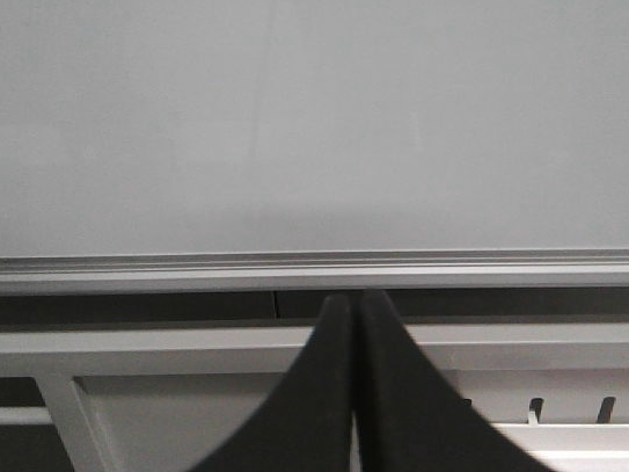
Operator: How much more must the gripper move forward for its fingers to be level with the rail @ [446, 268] (mm)?
Robot: Roughly 132 mm
Operator: In order to align with the rail, should the arm translate left or right?
Robot: Right
